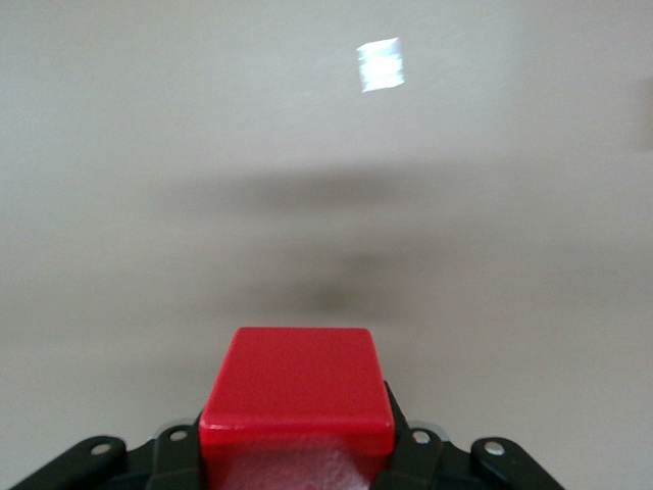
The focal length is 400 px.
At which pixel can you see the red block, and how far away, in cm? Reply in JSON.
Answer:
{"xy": [296, 394], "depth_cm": 10.8}

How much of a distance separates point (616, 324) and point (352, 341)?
30.1 centimetres

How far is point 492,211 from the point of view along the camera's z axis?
30.1cm

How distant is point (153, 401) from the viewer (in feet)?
1.18

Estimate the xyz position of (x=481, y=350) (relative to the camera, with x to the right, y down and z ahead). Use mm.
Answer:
(129, 86, 336)

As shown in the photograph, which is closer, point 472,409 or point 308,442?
point 308,442

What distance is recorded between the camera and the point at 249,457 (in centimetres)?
10.1

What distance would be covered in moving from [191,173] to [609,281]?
0.34 m

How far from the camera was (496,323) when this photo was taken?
0.33 meters

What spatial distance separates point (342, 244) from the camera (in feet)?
1.02

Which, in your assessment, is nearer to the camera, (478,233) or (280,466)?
(280,466)

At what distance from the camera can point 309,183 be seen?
29.8 cm

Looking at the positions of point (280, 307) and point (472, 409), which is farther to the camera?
point (472, 409)

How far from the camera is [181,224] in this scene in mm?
310

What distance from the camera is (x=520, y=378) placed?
0.34 metres

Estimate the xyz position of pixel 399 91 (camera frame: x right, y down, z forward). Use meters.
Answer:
(0.049, -0.111, 0.278)

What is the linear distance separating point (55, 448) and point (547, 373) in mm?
463

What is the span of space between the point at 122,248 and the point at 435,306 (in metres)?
0.26
